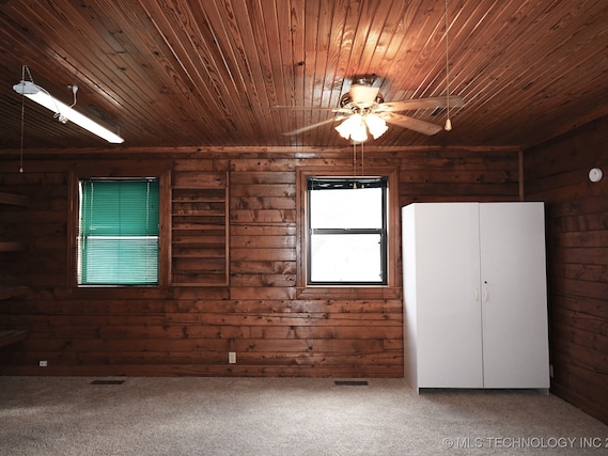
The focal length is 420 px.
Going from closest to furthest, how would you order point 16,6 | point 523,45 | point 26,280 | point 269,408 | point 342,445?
point 16,6 < point 523,45 < point 342,445 < point 269,408 < point 26,280

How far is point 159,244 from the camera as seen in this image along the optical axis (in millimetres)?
4599

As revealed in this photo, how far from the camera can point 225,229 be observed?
462cm

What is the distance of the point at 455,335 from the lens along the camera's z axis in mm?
4033

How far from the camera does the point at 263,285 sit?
4628 mm

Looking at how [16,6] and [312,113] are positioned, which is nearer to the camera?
[16,6]

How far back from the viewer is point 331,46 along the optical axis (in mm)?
2318

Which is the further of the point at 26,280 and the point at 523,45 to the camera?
the point at 26,280

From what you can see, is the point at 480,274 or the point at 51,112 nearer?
the point at 51,112

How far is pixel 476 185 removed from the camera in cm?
468

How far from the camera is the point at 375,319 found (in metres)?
4.60

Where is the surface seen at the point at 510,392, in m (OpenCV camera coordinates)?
(1.99, 1.59, 4.08)

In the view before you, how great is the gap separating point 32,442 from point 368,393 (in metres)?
2.81

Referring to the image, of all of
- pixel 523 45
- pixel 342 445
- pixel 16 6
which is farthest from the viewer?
pixel 342 445

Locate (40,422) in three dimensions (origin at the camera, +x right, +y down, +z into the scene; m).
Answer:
(-2.13, 1.57, 3.34)

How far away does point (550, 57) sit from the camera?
2503 millimetres

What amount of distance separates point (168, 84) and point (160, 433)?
2.59 meters

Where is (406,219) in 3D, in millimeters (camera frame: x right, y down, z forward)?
(1069, -89, 4396)

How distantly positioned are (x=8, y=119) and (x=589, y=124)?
4994 millimetres

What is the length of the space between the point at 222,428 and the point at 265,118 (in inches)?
101

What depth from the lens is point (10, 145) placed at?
4.45m

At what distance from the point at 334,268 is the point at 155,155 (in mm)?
2387

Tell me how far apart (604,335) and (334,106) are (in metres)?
2.87
